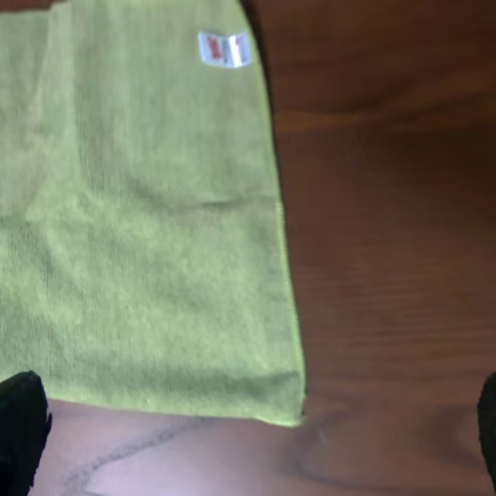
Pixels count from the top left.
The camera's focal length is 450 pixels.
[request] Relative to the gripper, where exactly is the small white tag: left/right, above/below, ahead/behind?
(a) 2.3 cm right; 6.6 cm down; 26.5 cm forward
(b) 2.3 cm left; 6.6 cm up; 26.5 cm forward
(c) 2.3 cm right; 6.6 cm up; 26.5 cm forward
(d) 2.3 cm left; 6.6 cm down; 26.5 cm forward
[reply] (b)
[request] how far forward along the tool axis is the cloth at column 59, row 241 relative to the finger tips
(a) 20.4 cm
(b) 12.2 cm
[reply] (a)
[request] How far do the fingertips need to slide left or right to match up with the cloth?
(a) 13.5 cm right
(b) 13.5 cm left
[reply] (b)
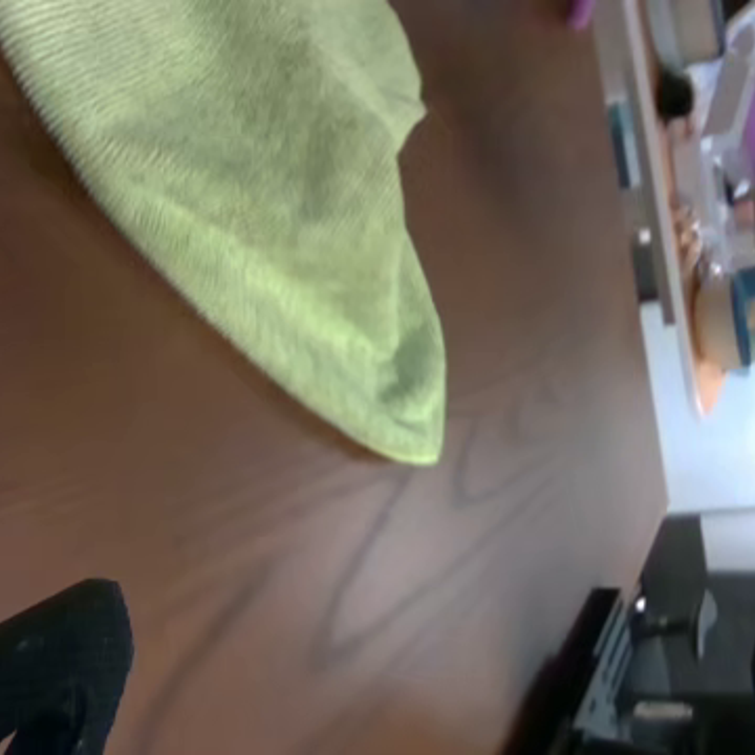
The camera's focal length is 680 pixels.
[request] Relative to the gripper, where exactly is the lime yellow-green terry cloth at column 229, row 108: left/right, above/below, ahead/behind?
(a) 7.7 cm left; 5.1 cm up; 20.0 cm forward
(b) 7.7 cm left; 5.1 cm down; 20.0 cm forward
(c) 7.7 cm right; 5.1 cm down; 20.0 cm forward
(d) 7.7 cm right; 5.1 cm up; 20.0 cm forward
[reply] (a)
